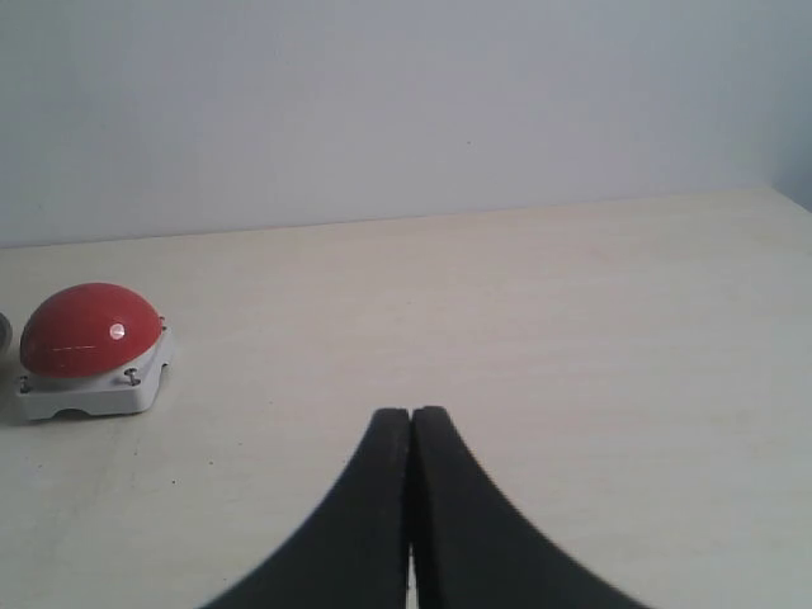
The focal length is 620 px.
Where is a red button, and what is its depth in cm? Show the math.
Location: (91, 331)
Edge pixels: (89, 283), (97, 415)
Apparent size = √((97 - 89)² + (415 - 283)²) = 132 px
Real size ≈ 9.2 cm
Distance from the camera = focal length · real size / apparent size = 620 · 9.2 / 132 = 43.2 cm
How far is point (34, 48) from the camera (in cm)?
58.0
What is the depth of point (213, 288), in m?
0.579
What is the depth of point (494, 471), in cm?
36.8
